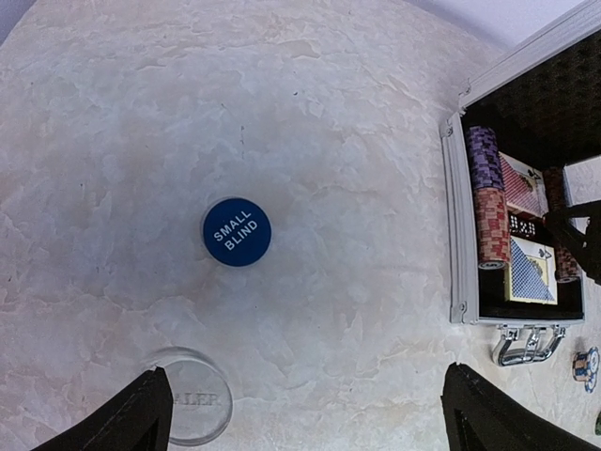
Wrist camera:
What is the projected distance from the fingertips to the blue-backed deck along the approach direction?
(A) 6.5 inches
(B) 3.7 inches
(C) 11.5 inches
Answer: A
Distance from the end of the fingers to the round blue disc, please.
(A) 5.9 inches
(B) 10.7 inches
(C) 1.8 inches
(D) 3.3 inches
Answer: A
